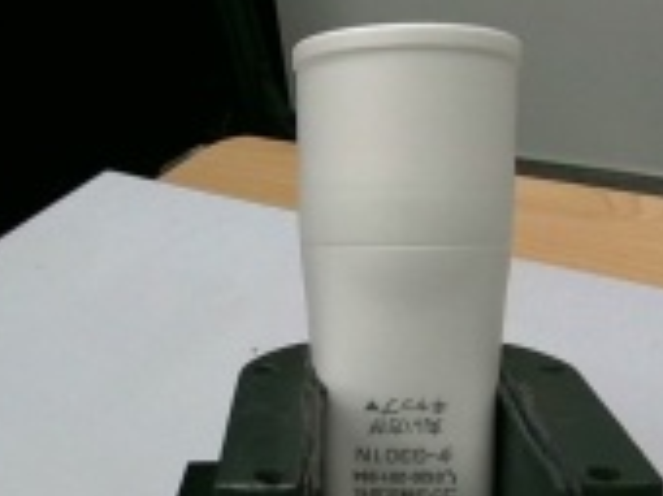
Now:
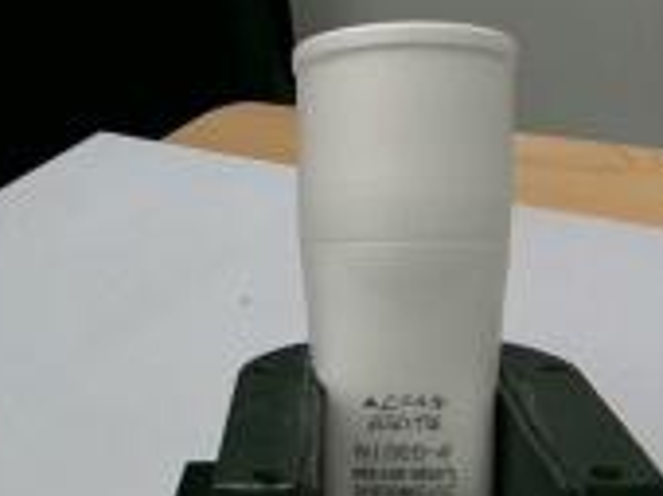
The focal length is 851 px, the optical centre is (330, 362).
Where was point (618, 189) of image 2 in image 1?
[598, 235]
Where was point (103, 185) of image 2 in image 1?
[112, 227]
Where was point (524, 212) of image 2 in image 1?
[511, 264]
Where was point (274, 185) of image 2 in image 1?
[278, 229]
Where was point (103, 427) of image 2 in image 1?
[127, 476]
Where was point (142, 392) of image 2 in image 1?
[162, 442]
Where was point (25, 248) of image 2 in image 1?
[41, 292]
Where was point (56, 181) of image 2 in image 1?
[67, 222]
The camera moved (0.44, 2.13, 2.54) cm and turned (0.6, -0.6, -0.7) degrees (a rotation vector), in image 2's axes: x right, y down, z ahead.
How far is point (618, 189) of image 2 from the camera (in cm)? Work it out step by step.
Same point in image 1: (598, 235)
Lens distortion: small
Without the rotation = (598, 235) rotated by (-0.6, 0.6, 0.7) degrees = (609, 247)
Shift in y = 247 − 189 = 58 px
Pixels from centre = 247 − 362 = -115 px
Depth = (focal length × move down − pixels from centre × move ahead) ÷ shift = (851 × 2.13 − (-115) × 2.54) ÷ 58 = (1812.63 − (-292.1)) ÷ 58 = 2104.73 ÷ 58 = 36.3 cm
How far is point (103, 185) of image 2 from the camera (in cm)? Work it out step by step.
Same point in image 1: (112, 227)
Lens distortion: small
Without the rotation = (112, 227) rotated by (-0.6, 0.6, 0.7) degrees = (123, 234)
Shift in y = 234 − 185 = 49 px
Pixels from centre = 234 − 362 = -128 px
Depth = (focal length × move down − pixels from centre × move ahead) ÷ shift = (851 × 2.13 − (-128) × 2.54) ÷ 49 = (1812.63 − (-325.12)) ÷ 49 = 2137.75 ÷ 49 = 43.6 cm
